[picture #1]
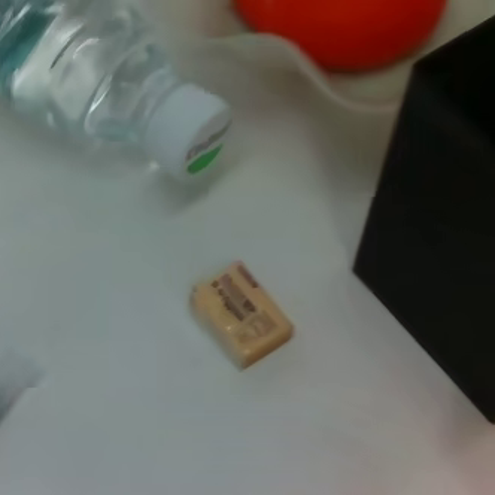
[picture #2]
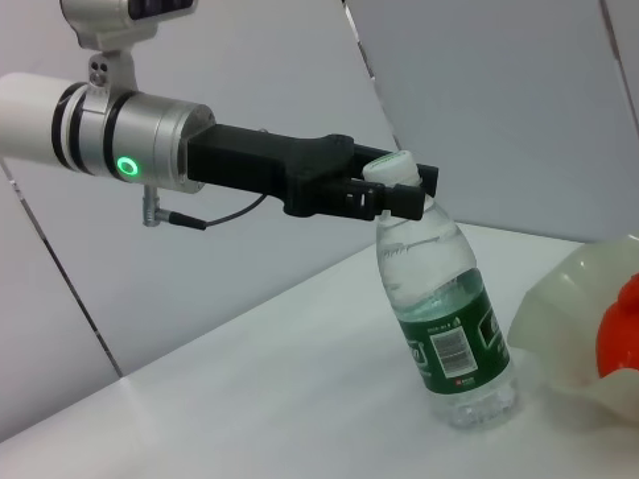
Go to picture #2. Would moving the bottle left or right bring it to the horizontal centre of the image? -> left
